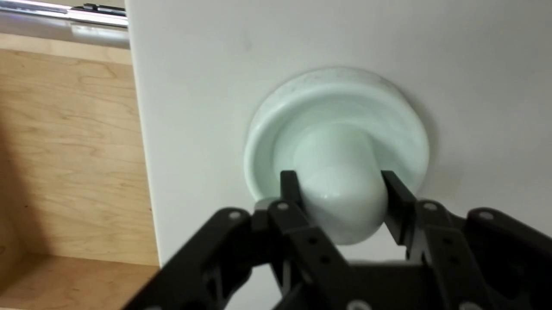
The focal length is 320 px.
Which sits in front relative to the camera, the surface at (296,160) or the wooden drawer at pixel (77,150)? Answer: The surface at (296,160) is nearer the lens.
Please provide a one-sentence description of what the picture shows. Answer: A black robotic gripper grasps a pale pestle that rests in a round, pale mortar on a white surface, with a light wooden compartment visible at the left.
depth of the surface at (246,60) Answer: Depth: 6.1 inches.
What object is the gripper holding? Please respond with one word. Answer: Pestle
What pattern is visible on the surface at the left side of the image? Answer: The surface at the left displays a light brown wood grain pattern.
